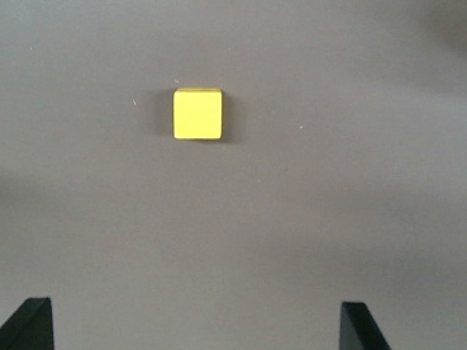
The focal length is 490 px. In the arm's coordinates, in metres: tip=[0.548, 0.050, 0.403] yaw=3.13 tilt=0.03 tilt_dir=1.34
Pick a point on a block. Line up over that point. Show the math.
Block: pixel (199, 114)
Where the gripper would land: (222, 136)
Offset right in the image ≈ -0.023 m
Offset up in the image ≈ 0.031 m
Image right, in the arm's axes = (cos(yaw), sin(yaw)) = (cos(3.13), sin(3.13)) = (-1.000, 0.012)
Image up, in the arm's axes = (-sin(yaw), cos(yaw)) = (-0.012, -1.000)
Move = offset right × image right + offset up × image up = -0.023 × (-1.000, 0.012) + 0.031 × (-0.012, -1.000) = (0.023, -0.031) m
Goal = tip + move = (0.548, 0.050) + (0.023, -0.031) = (0.571, 0.019) m
Distance to move = √(0.023² + (-0.031)²) = 0.039 m
Lined up to begin with (within 0.02 m)? 0.039 ≥ 0.02, so no
